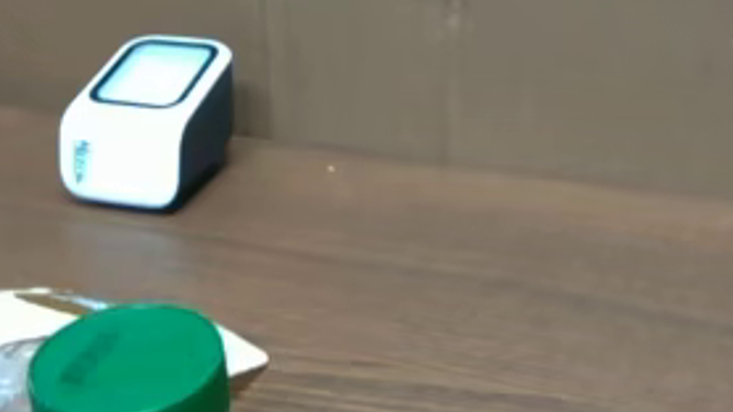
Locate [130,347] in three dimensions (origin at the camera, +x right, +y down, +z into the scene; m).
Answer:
(-0.082, 0.049, 0.301)

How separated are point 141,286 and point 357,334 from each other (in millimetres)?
135

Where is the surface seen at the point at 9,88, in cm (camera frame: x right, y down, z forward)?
(-32.9, -10.8, 79.2)

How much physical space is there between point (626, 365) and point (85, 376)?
0.870 ft

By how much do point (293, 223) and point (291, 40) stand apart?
16.8 cm

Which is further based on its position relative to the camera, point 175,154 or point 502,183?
point 502,183

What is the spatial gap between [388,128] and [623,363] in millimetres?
296

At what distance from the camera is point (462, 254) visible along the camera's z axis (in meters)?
0.529

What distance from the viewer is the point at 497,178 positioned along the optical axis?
0.632 meters

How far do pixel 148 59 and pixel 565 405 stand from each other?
388mm

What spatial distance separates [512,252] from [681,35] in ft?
0.615

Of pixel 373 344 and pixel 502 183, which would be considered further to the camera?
pixel 502 183

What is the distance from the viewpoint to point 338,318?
18.46 inches

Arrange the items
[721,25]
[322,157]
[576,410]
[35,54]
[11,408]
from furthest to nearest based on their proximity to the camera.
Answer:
[35,54], [322,157], [721,25], [576,410], [11,408]

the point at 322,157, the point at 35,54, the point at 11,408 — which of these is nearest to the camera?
the point at 11,408

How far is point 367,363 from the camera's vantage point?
0.431 metres

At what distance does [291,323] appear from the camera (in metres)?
0.464

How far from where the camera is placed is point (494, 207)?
590 mm

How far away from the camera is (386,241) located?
0.547m

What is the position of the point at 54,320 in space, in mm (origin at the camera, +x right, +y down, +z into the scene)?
(-143, 53, 396)

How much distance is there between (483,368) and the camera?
42.6 cm

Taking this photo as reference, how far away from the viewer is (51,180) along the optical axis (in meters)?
0.631

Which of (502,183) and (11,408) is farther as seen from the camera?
(502,183)
